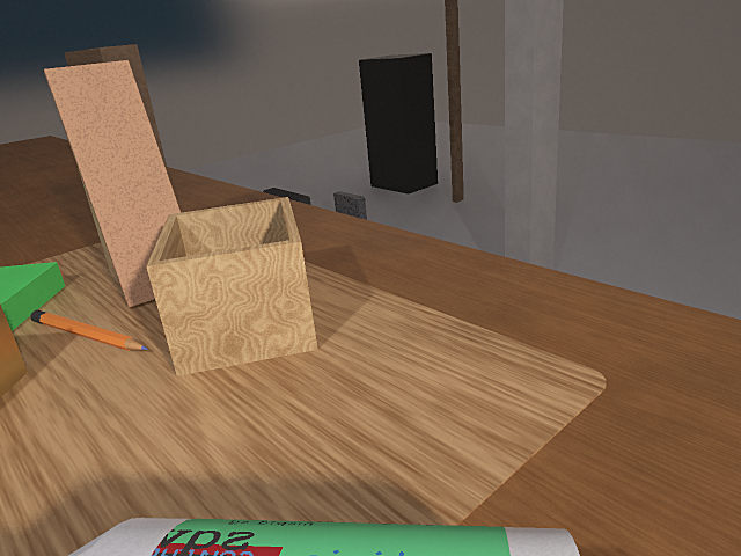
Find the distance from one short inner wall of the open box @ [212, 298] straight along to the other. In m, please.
0.088 m.
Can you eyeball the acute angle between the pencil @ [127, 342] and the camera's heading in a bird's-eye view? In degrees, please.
57 degrees.
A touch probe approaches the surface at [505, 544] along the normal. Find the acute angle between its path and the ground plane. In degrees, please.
69 degrees.
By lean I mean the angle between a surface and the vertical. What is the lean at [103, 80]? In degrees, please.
22 degrees.
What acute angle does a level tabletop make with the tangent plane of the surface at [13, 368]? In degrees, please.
90 degrees.
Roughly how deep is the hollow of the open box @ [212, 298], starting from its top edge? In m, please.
0.064 m.
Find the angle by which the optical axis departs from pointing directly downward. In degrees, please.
66 degrees.
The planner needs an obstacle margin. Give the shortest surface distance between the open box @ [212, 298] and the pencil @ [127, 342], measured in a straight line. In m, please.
0.020 m.
